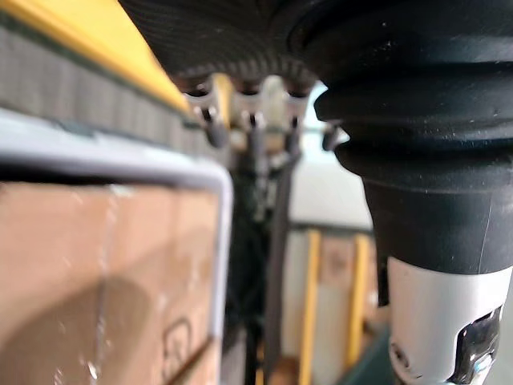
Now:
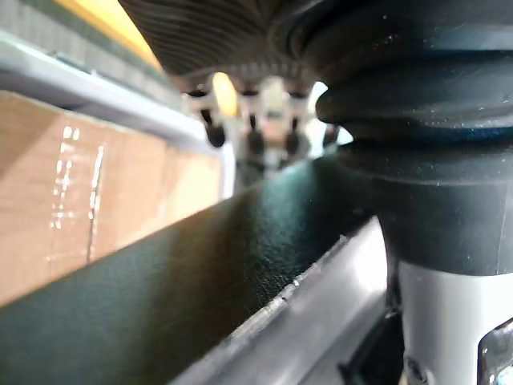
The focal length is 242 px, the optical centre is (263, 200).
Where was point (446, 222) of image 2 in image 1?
on the gripper
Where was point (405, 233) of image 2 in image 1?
on the gripper
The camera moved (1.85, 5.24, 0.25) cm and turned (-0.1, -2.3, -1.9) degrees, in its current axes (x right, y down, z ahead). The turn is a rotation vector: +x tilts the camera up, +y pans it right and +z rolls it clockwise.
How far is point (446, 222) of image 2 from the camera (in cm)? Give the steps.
Same point in image 1: it moves with the camera, so can't triangulate
Depth ~ 6.3 cm
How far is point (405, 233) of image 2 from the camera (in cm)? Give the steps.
Same point in image 1: it moves with the camera, so can't triangulate
Depth ~ 7.2 cm
